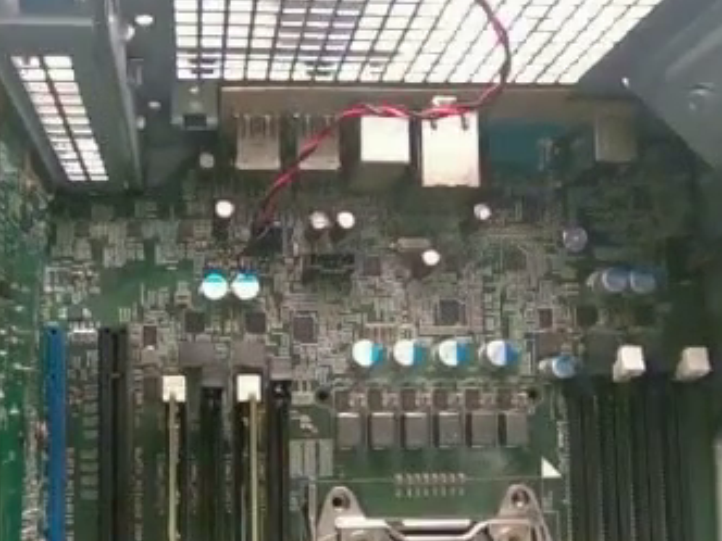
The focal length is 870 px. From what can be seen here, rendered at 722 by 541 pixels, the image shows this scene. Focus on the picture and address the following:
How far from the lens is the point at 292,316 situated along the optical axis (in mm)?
267

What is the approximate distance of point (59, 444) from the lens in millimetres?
242

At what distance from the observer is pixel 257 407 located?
0.254 m

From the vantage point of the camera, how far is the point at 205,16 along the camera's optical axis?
0.202m

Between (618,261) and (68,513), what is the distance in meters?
0.190

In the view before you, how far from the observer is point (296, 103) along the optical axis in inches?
9.92

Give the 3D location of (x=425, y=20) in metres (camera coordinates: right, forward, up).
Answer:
(0.014, 0.213, 0.058)

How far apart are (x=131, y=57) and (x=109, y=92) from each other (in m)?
0.023

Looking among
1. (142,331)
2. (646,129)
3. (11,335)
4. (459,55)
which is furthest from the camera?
(646,129)

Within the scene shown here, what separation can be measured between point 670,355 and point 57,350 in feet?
0.604

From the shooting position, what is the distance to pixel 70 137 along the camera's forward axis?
0.217 metres

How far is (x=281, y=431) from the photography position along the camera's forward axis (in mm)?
255

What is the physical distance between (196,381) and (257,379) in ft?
0.060

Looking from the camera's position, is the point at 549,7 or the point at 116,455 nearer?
the point at 549,7

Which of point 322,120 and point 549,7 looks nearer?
point 549,7

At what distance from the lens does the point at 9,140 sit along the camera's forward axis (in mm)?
199

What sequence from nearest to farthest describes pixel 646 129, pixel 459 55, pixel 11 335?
pixel 11 335, pixel 459 55, pixel 646 129

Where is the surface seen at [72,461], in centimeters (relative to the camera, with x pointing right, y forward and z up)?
(-8.6, 24.6, -5.7)

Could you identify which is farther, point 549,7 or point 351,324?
point 351,324

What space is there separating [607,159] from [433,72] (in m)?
0.063

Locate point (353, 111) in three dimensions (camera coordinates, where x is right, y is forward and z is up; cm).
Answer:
(-0.3, 25.5, 4.5)

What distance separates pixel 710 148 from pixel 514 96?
0.053 meters

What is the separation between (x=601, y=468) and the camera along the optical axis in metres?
0.276
